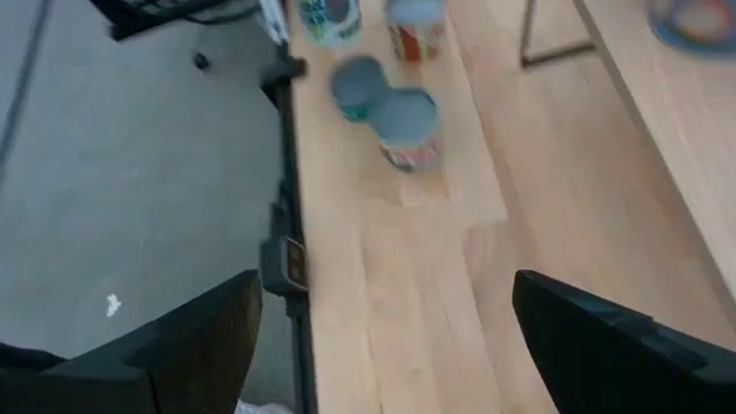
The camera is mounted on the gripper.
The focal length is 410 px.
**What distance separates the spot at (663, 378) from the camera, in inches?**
~2.5 in.

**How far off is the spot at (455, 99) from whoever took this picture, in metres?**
~0.432 m.

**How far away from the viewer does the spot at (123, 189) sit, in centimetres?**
~162.5 cm.

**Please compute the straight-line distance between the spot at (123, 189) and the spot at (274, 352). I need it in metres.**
~0.974 m.

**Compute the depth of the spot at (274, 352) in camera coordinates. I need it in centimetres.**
~119.7 cm.

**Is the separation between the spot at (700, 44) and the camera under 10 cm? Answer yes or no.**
No.

